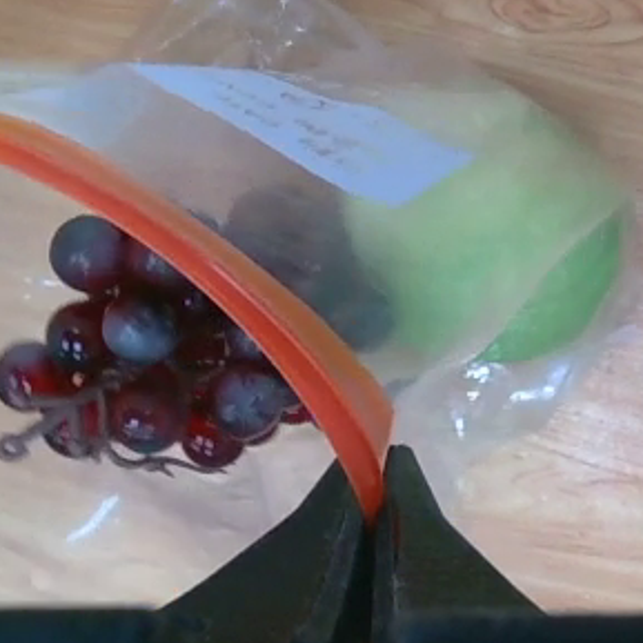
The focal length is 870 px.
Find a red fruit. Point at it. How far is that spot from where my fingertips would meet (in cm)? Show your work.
Where the fingertips would meet: pixel (378, 468), depth ~ 14.9 cm
Red fruit: pixel (25, 372), depth ~ 22.2 cm
Forward = object depth - fingertip depth = 22.2 - 14.9 = 7.3 cm
Right of the fingertips ~ -9.4 cm
Down from the fingertips ~ -1.5 cm
Distance = sqrt(forward**2 + right**2 + down**2) = sqrt(7.3**2 + (-9.4)**2 + (-1.5)**2) = 12.0 cm
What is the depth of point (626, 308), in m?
0.346
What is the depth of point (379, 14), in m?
0.337
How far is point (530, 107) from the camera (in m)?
0.331
